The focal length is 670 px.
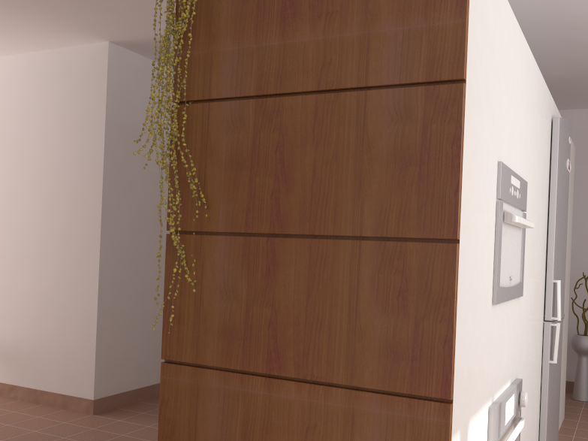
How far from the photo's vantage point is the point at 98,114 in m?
4.49

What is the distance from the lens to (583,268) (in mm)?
5862

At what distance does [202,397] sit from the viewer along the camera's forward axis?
197 centimetres

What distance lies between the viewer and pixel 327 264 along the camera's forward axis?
1.81m

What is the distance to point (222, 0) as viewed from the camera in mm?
2016

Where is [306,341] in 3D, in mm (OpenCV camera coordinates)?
(33, 334, 1830)

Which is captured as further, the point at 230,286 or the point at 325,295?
the point at 230,286

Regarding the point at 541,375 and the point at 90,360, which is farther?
the point at 90,360

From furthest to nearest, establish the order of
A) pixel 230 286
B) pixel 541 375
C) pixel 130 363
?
pixel 130 363
pixel 541 375
pixel 230 286

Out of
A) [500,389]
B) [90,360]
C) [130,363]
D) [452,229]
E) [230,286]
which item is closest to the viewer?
[452,229]

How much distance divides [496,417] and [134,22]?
315cm

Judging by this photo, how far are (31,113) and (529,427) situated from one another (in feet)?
12.6

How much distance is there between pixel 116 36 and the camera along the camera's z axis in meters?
4.37

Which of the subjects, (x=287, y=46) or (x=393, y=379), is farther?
(x=287, y=46)

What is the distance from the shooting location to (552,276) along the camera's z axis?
343 centimetres

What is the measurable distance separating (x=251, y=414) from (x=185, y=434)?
0.82 ft

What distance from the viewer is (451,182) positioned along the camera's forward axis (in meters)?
1.68

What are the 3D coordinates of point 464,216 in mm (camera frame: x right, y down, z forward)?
(438, -9, 1721)

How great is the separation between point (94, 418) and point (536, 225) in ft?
9.79

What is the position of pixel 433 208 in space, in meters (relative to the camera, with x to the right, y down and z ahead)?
(0.35, -0.03, 1.69)

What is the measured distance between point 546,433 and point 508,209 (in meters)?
1.68

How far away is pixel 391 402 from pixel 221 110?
0.97 m

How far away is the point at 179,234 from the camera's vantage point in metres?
2.02
